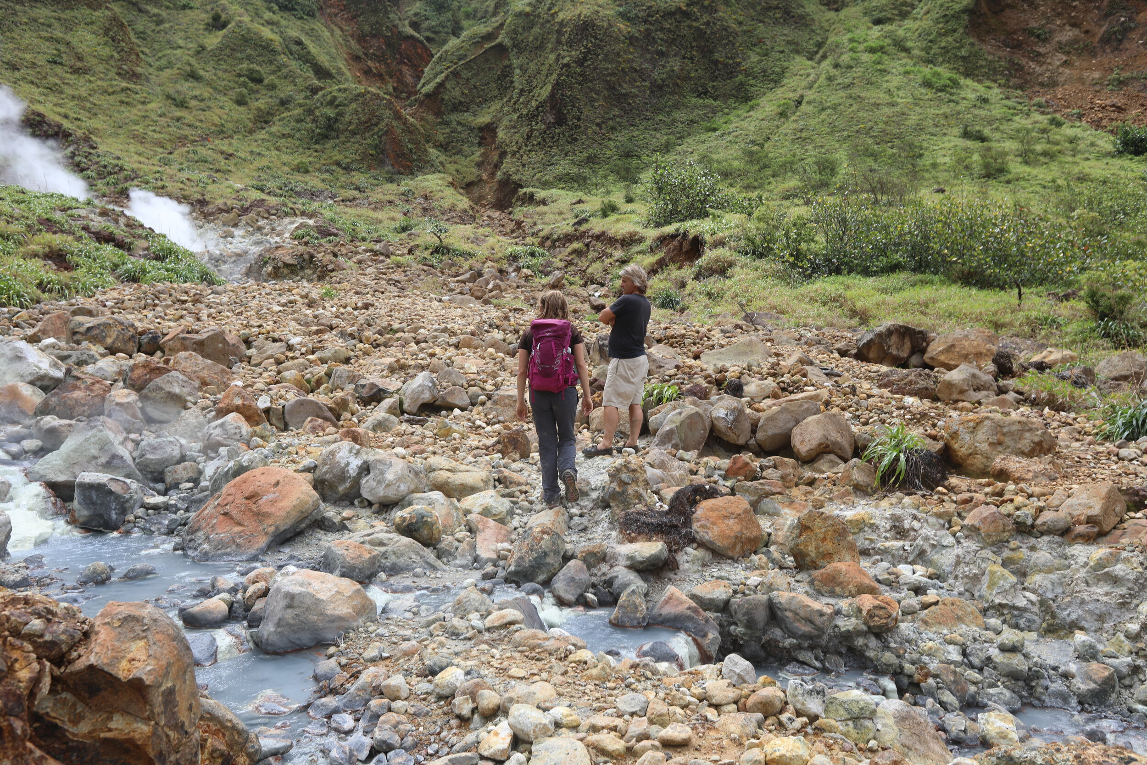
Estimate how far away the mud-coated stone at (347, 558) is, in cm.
382.8
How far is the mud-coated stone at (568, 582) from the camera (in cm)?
378.5
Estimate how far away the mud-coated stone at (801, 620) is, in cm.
341.4
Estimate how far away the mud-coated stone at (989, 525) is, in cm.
447.7
